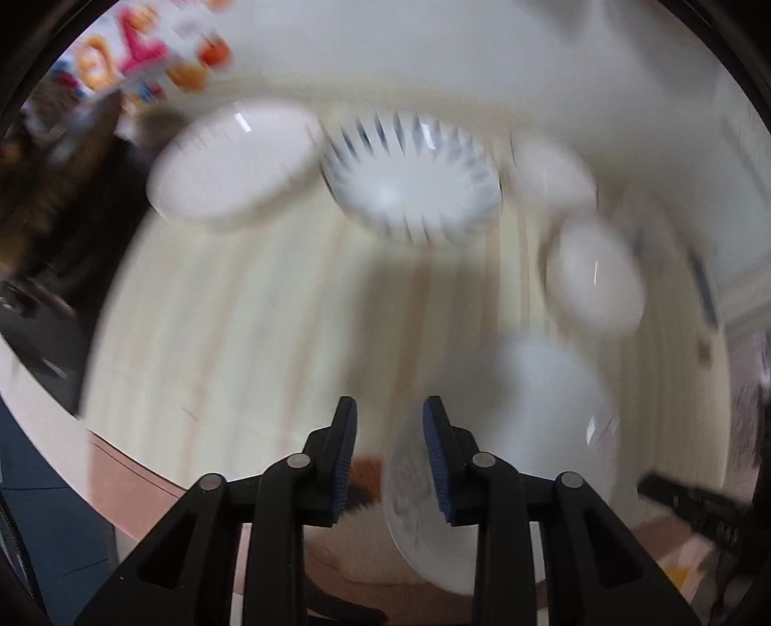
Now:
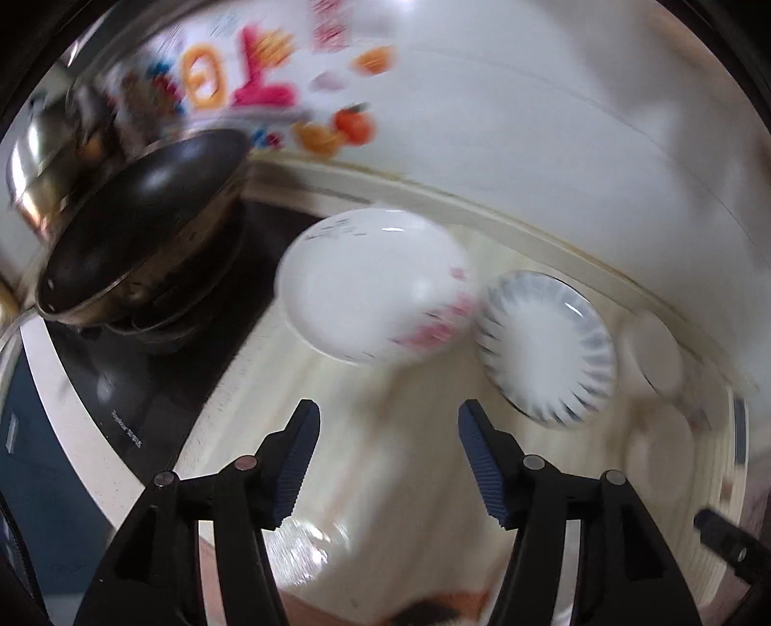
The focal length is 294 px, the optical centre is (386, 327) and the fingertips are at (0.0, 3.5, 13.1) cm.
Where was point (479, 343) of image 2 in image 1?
[335, 185]
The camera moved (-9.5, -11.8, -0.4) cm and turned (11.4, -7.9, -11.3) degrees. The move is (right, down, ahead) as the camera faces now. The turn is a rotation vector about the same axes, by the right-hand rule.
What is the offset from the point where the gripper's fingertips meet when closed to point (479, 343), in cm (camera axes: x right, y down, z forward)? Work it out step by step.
Match in image 1: (335, 185)
Lens distortion: too large to triangulate
Depth: about 32.8 cm
Right of the camera: about 10.8 cm
Down from the camera: about 1.8 cm
Offset = (right, down, depth) - fingertips = (10.8, 1.8, 32.8) - (0.0, 3.5, 13.1) = (10.8, -1.7, 19.7) cm
Is that point where the fingertips would close? no
